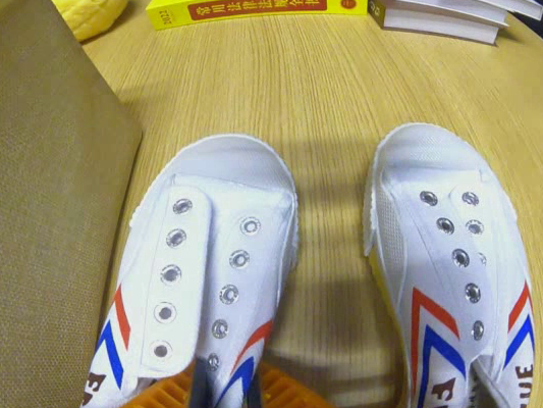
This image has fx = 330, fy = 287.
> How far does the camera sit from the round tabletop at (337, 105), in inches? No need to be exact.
roughly 10 in
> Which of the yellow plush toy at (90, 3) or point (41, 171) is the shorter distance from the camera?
point (41, 171)
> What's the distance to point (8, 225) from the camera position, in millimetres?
roughly 107 mm
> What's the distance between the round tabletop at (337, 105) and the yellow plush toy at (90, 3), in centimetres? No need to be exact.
roughly 35 cm
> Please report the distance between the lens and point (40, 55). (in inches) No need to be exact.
roughly 5 in
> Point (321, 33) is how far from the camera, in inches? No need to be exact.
roughly 12 in
